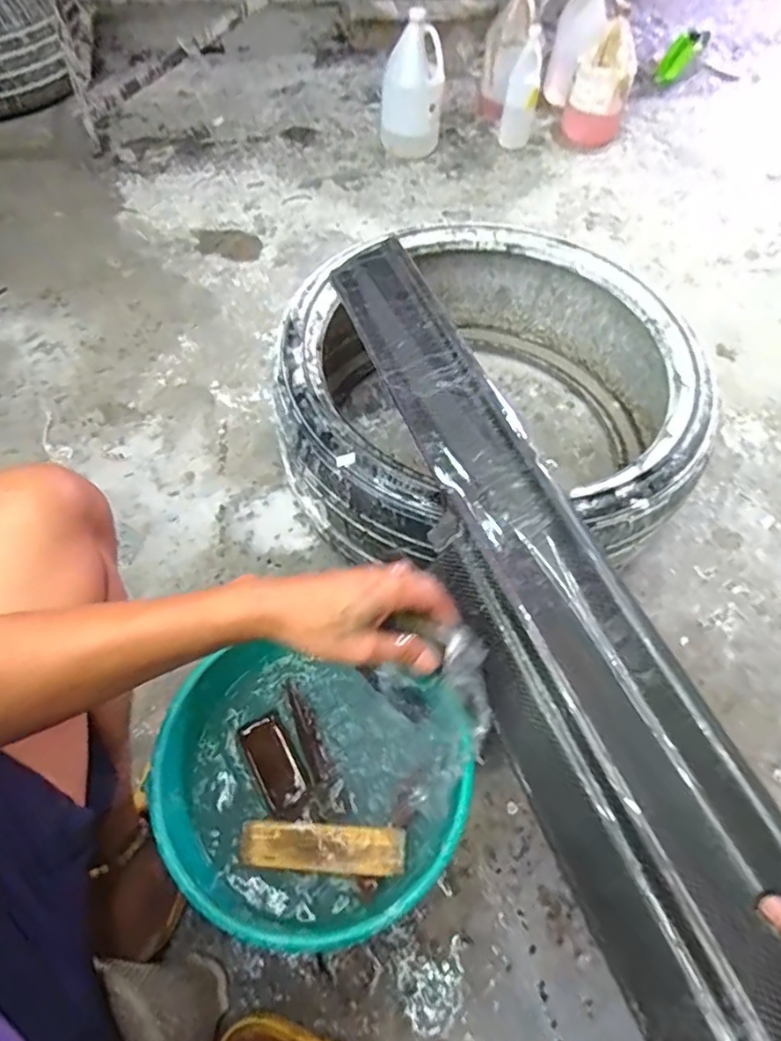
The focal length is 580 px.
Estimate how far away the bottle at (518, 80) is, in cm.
152.3
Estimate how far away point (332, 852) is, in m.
0.53
